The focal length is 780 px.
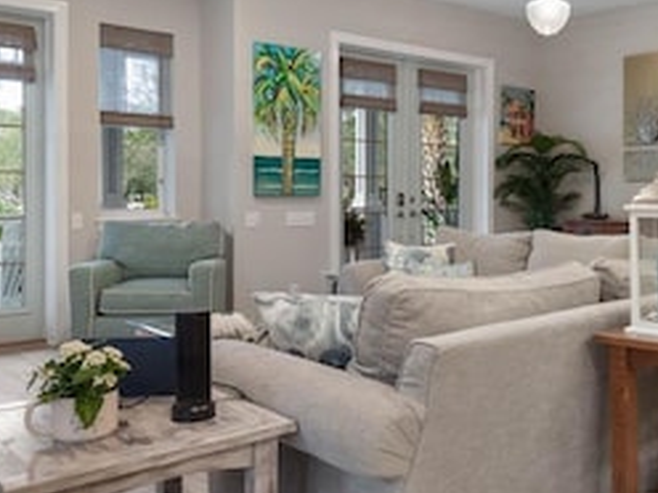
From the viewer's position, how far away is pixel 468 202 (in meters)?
7.82

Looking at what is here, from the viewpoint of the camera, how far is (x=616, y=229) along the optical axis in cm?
697

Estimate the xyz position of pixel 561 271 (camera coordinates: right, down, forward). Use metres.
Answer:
(0.75, 0.08, 2.42)

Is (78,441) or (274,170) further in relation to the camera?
(274,170)

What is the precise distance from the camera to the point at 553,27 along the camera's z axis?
5404 millimetres

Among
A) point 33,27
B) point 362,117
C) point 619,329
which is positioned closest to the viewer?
point 619,329

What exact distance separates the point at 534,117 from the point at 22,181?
15.7ft

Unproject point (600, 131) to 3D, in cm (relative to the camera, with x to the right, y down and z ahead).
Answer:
(270, -114, 739)

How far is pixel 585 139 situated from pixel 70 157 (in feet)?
15.3

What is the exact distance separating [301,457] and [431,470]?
1.42 ft

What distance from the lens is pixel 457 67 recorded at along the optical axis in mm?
7570

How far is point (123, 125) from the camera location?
20.5ft

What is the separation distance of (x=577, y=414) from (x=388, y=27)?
5.26 meters

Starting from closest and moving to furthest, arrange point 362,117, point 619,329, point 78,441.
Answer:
point 78,441, point 619,329, point 362,117

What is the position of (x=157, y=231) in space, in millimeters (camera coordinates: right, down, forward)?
(-1166, -115, 5891)

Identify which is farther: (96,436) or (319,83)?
(319,83)

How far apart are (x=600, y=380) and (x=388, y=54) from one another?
527 centimetres

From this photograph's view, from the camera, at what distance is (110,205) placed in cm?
625

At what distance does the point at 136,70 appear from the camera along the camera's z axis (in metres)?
6.29

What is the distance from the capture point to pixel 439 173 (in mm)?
7618

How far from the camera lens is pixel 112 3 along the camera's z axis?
6.08 meters

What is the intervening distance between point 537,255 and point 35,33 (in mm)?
3942

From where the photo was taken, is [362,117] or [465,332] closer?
[465,332]
